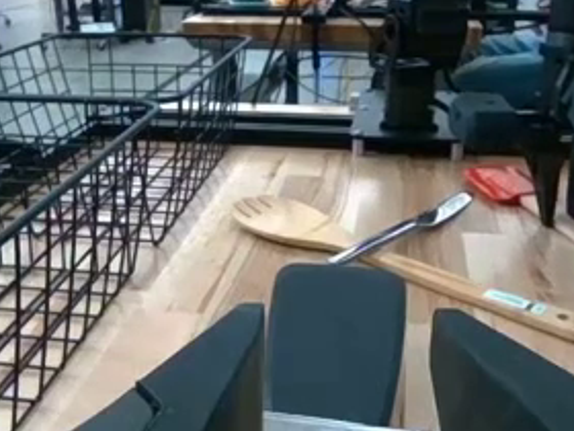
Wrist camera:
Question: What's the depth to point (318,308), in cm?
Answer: 34.6 cm

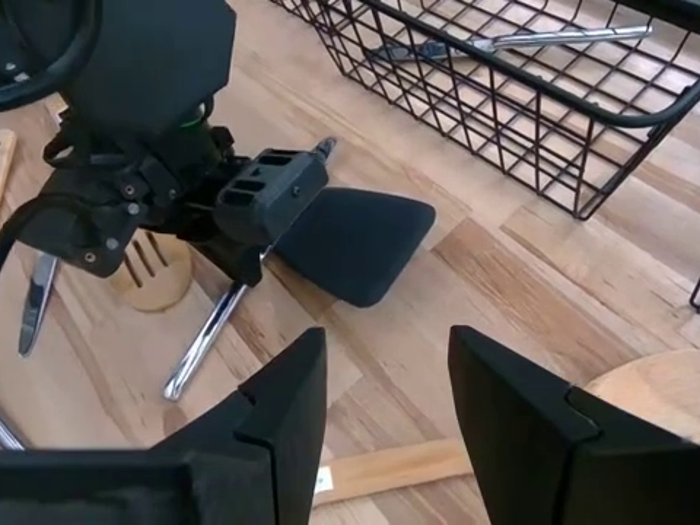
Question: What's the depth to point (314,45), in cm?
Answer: 44.2 cm

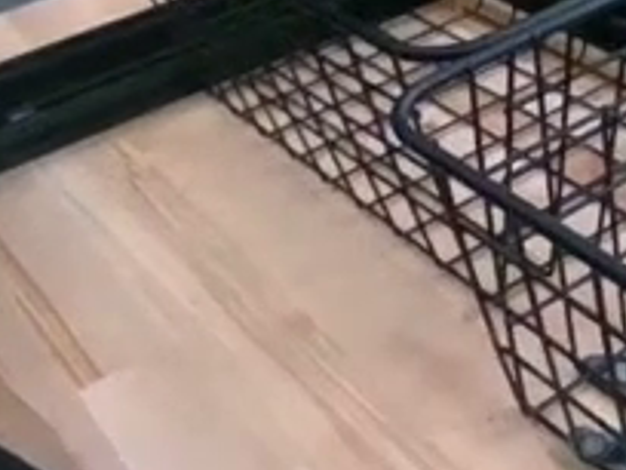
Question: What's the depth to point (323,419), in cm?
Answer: 35.3 cm

